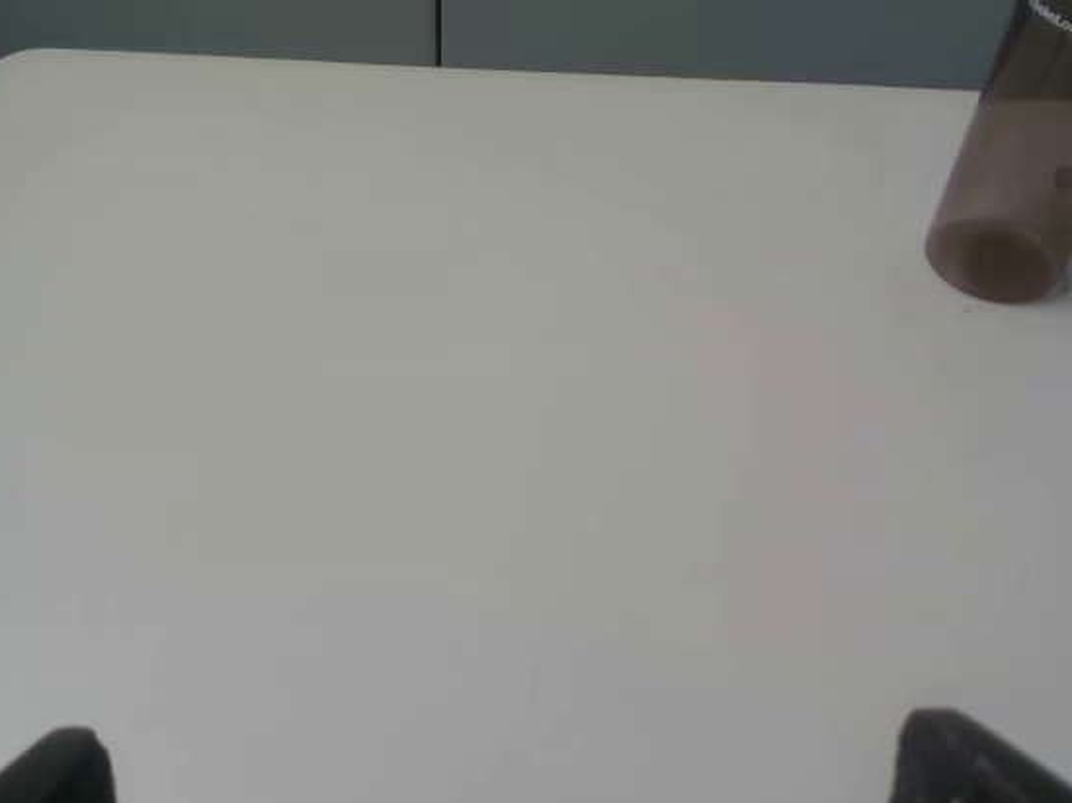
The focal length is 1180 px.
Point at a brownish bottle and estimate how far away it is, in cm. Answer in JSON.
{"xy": [1000, 235], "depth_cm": 51.7}
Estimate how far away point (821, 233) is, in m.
0.563
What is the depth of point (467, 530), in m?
0.444
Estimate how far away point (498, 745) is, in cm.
38.9
